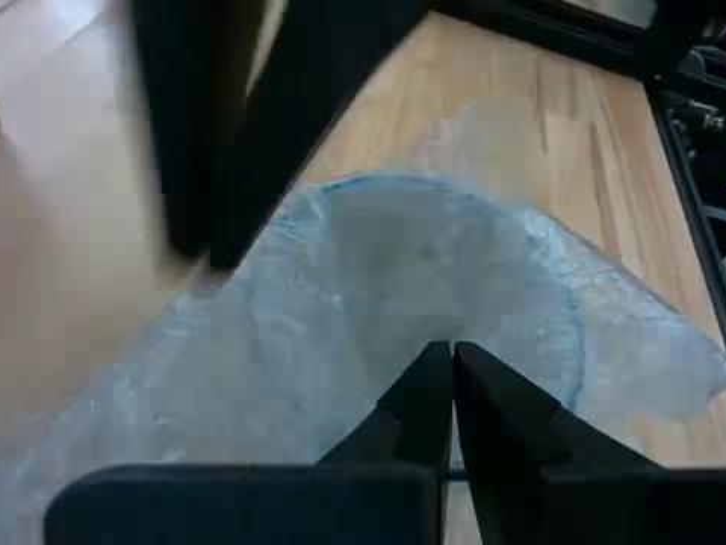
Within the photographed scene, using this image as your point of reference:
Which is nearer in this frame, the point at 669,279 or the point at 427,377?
the point at 427,377

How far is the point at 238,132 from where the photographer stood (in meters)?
0.09

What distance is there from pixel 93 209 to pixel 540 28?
416mm

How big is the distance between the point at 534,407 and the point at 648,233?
1.060ft

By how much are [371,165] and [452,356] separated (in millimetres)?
237

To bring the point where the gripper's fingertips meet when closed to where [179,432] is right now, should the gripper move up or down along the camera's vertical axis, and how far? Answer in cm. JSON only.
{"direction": "down", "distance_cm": 4.2}

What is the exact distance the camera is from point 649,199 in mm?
359

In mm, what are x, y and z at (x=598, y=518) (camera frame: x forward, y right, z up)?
(42, 21, -22)

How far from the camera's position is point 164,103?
7.8cm

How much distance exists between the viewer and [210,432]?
7.74 inches

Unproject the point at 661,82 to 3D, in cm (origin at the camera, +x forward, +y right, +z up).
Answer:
(46.3, 29.9, 19.0)

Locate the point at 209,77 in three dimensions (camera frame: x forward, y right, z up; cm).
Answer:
(7.7, -2.3, 3.0)

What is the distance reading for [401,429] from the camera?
66mm

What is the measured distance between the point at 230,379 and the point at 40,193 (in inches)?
5.63

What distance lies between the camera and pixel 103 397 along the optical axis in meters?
0.20

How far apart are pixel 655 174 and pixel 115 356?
1.306 feet

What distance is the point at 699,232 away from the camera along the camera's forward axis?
0.34 meters

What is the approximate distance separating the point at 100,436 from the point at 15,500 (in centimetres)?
3.0

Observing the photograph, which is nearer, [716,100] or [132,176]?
[132,176]

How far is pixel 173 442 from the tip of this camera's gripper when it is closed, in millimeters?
135

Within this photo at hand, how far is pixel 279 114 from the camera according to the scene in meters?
0.08

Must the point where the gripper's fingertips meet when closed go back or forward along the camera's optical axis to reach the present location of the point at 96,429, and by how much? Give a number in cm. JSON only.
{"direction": "forward", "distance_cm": 8.7}

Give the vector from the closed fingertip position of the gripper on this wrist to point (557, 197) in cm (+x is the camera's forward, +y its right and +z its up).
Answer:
(22.9, 11.8, 7.4)

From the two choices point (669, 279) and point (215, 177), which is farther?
point (669, 279)

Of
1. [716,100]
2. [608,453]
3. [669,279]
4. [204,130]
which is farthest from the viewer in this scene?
[716,100]

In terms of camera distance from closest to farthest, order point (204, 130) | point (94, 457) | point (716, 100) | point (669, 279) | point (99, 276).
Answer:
point (204, 130) → point (94, 457) → point (99, 276) → point (669, 279) → point (716, 100)

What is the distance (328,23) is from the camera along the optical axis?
6.9cm
